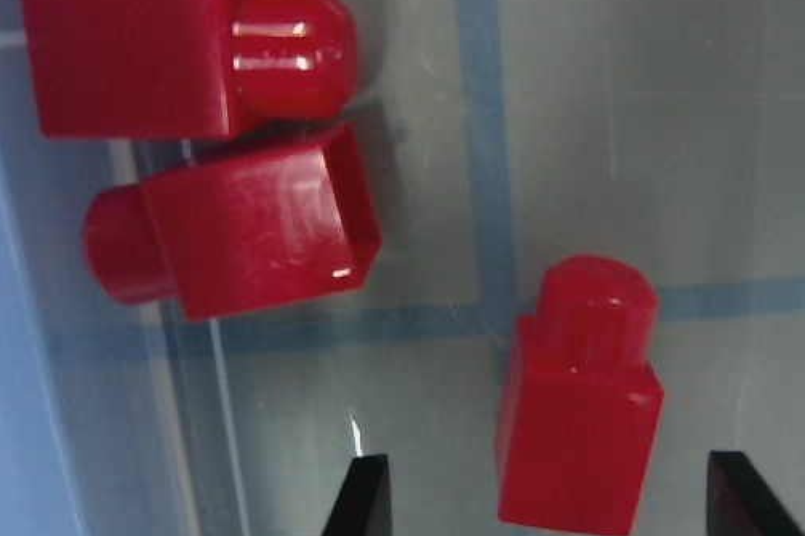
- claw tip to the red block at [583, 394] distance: 2.3 centimetres.
